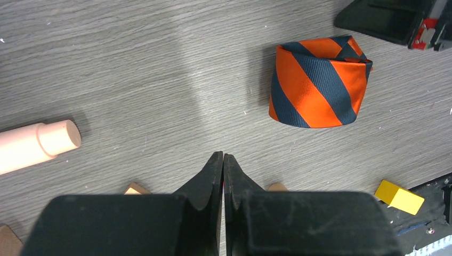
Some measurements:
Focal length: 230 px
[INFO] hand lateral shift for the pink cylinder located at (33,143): Left 14.5 cm.
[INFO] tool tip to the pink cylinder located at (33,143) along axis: 2.2 cm.
